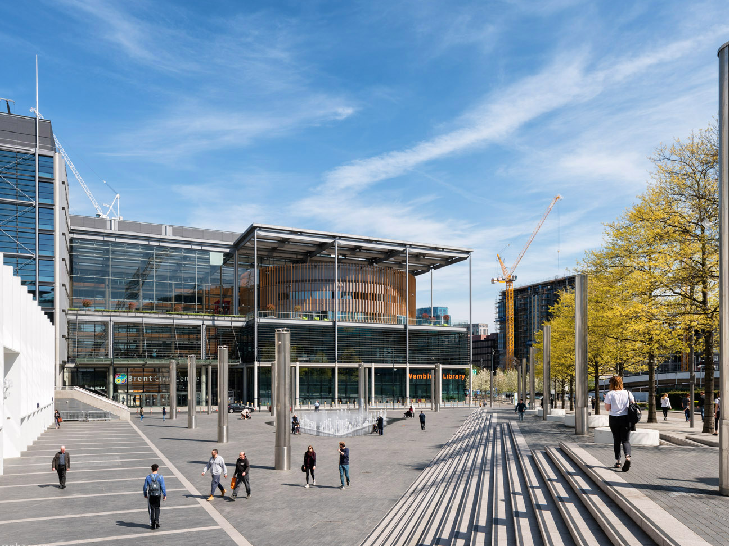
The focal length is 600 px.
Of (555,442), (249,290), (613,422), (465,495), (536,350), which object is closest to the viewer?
(613,422)

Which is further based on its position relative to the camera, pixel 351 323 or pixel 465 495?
pixel 351 323

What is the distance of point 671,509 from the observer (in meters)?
8.31

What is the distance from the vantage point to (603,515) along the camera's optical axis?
29.2 ft

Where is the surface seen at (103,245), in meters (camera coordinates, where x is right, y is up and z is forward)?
(-31.24, 3.33, 72.06)

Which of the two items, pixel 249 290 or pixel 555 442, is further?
pixel 249 290

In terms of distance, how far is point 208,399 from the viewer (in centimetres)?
6519

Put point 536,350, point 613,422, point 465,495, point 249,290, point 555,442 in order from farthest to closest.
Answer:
1. point 249,290
2. point 536,350
3. point 555,442
4. point 465,495
5. point 613,422

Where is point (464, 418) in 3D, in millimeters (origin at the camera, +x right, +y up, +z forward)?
(8734, -12656, 52114)

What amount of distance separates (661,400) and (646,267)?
54.3ft

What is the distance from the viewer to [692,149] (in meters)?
23.7

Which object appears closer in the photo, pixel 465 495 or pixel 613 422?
pixel 613 422

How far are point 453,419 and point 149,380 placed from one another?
36201 mm

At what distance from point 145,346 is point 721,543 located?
67810 mm

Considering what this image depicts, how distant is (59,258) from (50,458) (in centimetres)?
3750

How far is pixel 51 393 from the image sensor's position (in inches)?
1843

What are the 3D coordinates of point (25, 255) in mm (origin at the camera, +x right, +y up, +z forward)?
(-32150, 1671, 56997)

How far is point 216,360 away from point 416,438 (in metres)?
43.1

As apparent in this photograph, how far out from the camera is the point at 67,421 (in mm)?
50522

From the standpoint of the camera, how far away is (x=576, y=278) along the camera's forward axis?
952 inches

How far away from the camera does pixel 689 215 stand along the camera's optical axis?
75.7ft

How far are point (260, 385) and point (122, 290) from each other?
2034cm

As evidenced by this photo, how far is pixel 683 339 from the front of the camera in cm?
2643
